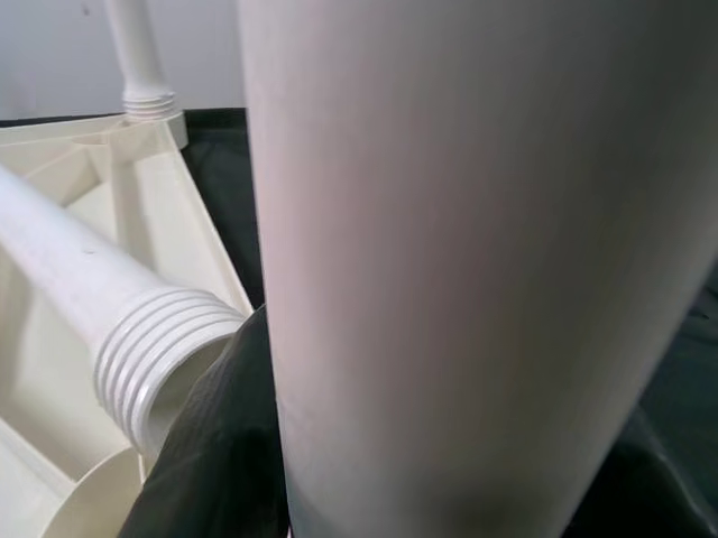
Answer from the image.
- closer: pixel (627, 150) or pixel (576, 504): pixel (627, 150)
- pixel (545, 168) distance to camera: 43 millimetres
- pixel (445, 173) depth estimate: 44 millimetres
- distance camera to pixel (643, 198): 44 millimetres
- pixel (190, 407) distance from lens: 61 millimetres
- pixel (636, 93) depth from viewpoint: 39 millimetres
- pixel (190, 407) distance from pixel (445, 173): 45 millimetres
